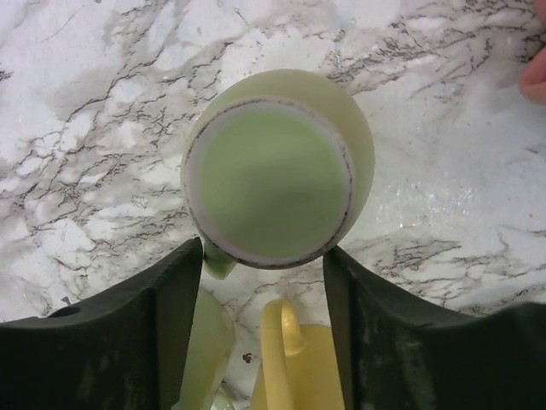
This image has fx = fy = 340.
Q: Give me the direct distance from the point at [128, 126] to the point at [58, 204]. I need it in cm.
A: 8.5 cm
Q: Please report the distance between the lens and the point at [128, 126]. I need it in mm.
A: 215 mm
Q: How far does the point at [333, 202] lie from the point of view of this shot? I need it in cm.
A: 10.7 cm
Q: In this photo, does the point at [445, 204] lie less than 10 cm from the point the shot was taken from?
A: nope
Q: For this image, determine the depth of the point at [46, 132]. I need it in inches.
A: 8.9 in
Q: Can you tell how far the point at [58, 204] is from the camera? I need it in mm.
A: 241 mm
